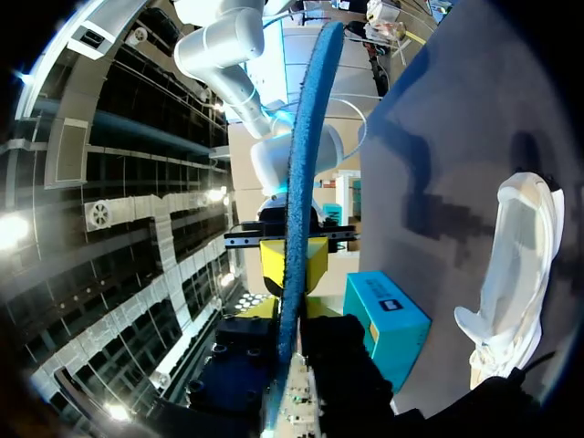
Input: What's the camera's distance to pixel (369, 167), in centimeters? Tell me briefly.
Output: Relative to the camera, pixel (369, 167) sits at a depth of 78.8 cm.
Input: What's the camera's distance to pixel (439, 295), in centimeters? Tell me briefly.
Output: Relative to the camera, pixel (439, 295) sits at a depth of 30.4 cm.
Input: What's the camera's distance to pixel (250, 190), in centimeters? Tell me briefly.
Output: Relative to the camera, pixel (250, 190) sits at a depth of 221.3 cm.
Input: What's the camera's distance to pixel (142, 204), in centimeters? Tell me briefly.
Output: Relative to the camera, pixel (142, 204) sits at a depth of 451.6 cm.
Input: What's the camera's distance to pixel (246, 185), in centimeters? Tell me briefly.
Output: Relative to the camera, pixel (246, 185) sits at a depth of 218.5 cm.
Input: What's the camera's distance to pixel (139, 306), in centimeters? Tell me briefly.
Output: Relative to the camera, pixel (139, 306) sits at a depth of 406.5 cm.
